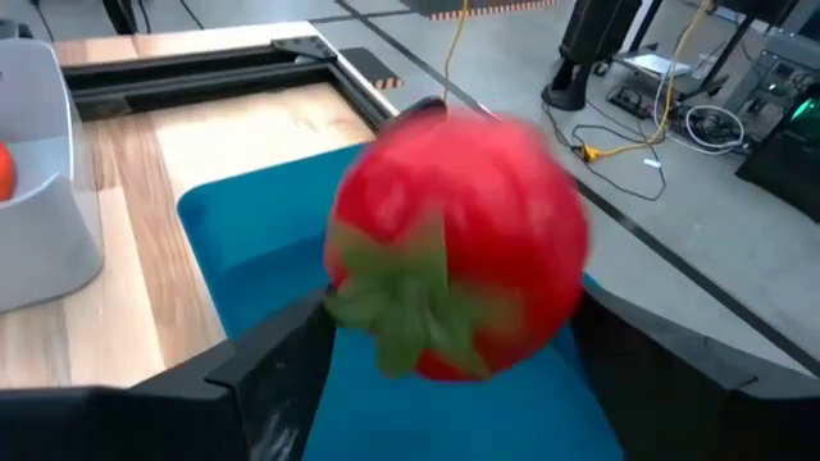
Operator: Is the orange tomato @ (7, 164) to the gripper's left or to its right?
Robot: left
Operator: What's the straight-line gap from fingertip to the red tomato-like fruit @ (456, 249)? Roughly is fine.
Robot: roughly 3 centimeters
Operator: What is the projected distance from the fingertips to the orange tomato @ (7, 164) along the approach direction? Roughly is fine.
Robot: roughly 21 centimeters
